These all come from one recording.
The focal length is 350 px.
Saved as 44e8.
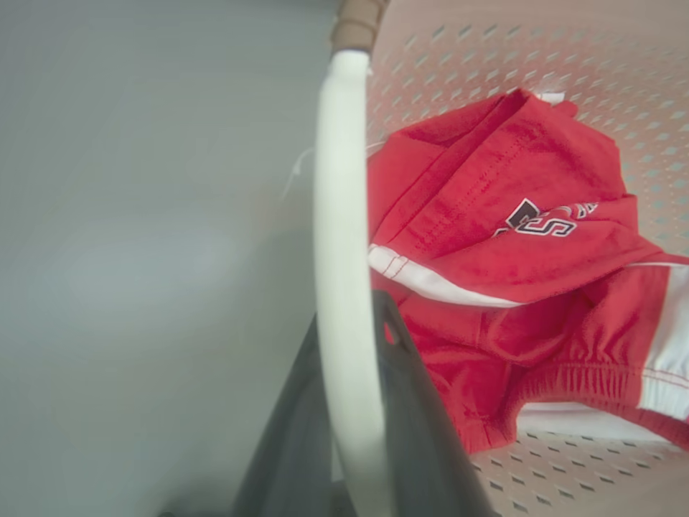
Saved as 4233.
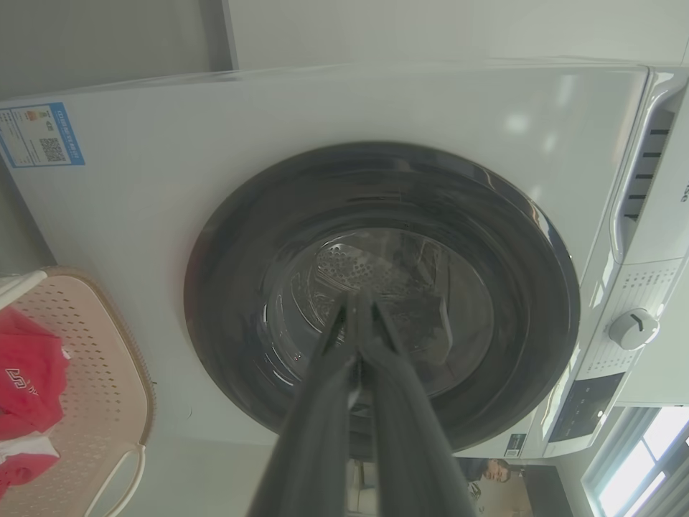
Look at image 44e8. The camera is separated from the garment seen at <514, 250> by 7.3 inches.
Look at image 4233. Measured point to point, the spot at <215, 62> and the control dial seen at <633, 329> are 44.6 inches apart.
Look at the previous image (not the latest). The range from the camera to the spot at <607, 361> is 6.4 inches.
